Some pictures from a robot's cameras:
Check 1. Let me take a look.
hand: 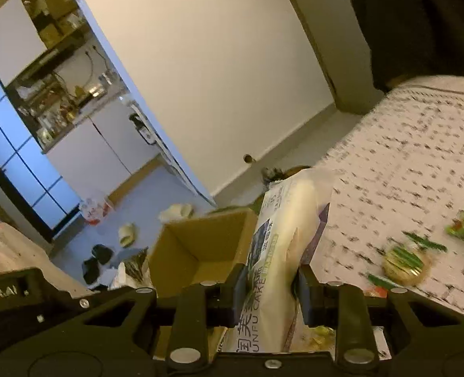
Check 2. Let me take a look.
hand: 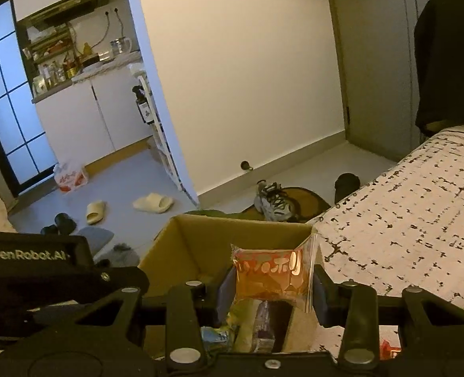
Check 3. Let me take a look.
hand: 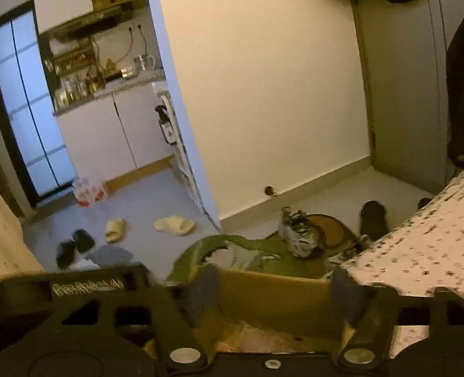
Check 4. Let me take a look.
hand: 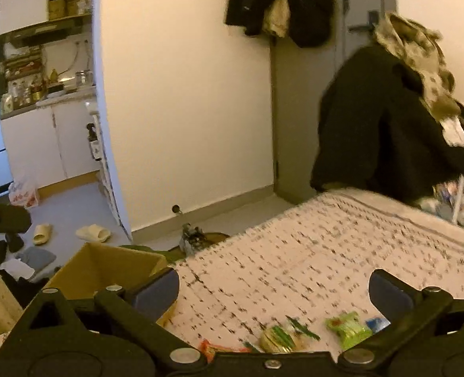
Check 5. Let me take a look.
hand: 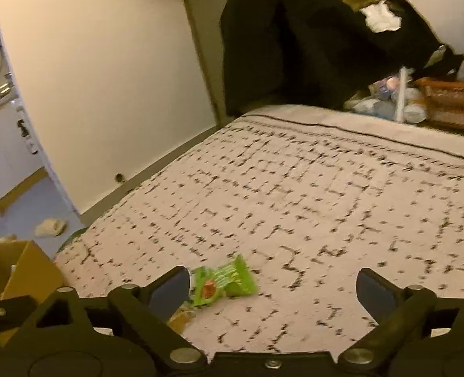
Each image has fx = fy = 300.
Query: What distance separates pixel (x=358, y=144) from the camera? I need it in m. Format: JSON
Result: {"result_m": 0.40}
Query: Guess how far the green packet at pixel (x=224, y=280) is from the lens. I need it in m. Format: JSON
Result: {"result_m": 0.26}
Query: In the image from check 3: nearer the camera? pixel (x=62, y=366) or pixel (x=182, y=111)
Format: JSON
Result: {"result": "pixel (x=62, y=366)"}
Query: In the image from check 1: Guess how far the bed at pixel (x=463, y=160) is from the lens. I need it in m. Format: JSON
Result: {"result_m": 0.32}
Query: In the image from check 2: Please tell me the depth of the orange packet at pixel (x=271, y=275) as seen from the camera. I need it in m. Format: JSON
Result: {"result_m": 0.12}
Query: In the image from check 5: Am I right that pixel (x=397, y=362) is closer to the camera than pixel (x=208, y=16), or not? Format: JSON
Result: {"result": true}
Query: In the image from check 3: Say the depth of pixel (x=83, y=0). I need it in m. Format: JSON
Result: {"result_m": 1.74}
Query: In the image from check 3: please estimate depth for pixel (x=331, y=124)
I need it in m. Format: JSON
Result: {"result_m": 1.35}
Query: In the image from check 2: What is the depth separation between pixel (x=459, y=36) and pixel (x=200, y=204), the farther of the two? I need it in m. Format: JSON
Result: {"result_m": 0.93}
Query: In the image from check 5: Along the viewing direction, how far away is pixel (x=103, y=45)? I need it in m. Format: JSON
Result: {"result_m": 1.13}
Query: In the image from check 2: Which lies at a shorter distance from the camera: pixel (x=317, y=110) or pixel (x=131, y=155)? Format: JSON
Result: {"result": "pixel (x=317, y=110)"}
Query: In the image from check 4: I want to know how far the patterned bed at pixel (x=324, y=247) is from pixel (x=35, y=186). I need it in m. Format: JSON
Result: {"result_m": 2.31}
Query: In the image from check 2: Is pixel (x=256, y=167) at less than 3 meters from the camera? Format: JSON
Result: {"result": true}
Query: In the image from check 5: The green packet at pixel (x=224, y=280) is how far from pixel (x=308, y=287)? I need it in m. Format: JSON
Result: {"result_m": 0.08}
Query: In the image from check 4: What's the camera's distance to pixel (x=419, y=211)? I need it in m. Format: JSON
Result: {"result_m": 0.55}
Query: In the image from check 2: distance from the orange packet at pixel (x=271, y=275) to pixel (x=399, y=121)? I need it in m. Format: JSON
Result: {"result_m": 1.35}
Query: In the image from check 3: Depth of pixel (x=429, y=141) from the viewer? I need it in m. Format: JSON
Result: {"result_m": 1.08}
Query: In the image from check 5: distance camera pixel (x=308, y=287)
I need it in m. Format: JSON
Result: {"result_m": 0.25}
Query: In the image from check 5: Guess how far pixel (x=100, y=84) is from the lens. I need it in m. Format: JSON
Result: {"result_m": 1.19}
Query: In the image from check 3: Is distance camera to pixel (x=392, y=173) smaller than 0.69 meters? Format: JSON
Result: {"result": false}
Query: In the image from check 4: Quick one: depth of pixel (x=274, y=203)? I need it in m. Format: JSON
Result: {"result_m": 1.70}
